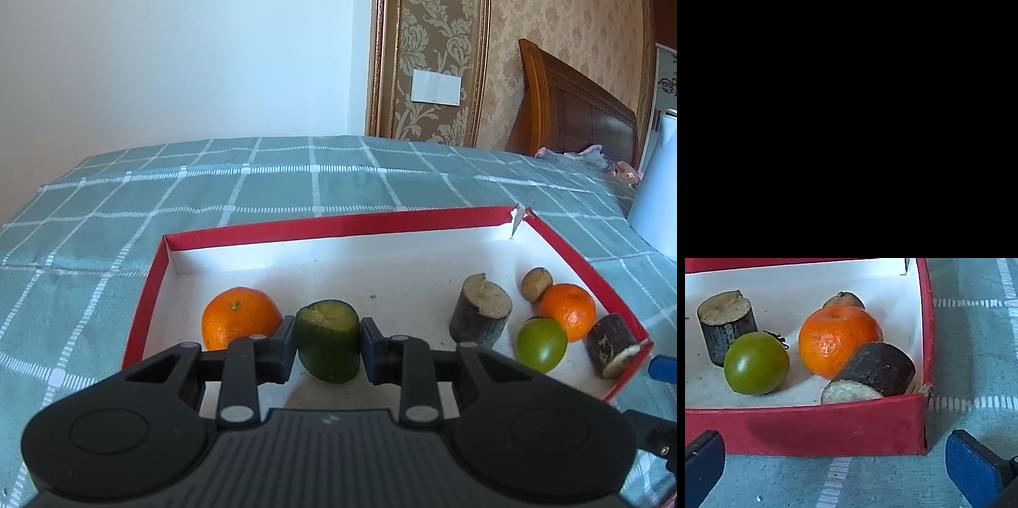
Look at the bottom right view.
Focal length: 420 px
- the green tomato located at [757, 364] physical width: 3.6 cm
